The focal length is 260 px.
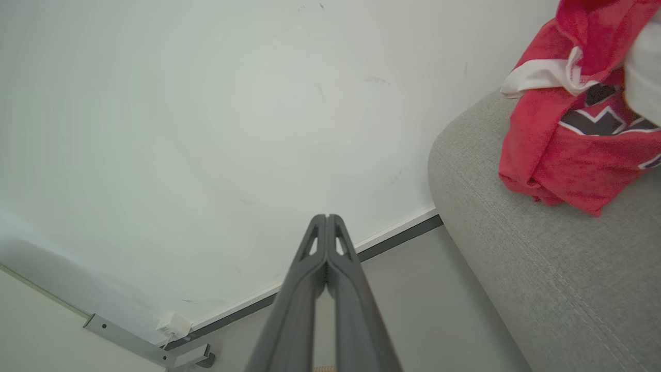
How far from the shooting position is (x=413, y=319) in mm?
580

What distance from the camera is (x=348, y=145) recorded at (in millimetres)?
594

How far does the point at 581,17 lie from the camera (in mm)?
169

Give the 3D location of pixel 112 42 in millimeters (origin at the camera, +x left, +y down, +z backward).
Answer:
(417, -318, -471)

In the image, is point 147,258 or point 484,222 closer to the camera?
point 484,222

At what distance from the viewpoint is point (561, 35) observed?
18.9cm

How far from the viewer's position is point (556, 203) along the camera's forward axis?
20.6 centimetres

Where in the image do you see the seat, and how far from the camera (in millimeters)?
[526, 258], 220 millimeters

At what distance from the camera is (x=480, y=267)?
1.019ft

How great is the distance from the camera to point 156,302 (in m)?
0.922

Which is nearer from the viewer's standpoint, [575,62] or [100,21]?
[575,62]

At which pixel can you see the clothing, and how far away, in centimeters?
(573, 124), 17.5 centimeters

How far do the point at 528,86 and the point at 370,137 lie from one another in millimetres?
387

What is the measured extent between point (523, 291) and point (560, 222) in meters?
0.069

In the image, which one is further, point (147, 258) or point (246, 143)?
point (147, 258)

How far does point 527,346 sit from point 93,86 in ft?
2.769

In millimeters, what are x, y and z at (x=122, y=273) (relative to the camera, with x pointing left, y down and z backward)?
(693, 233, -835)

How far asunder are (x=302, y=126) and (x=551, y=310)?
514mm

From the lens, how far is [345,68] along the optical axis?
0.503m
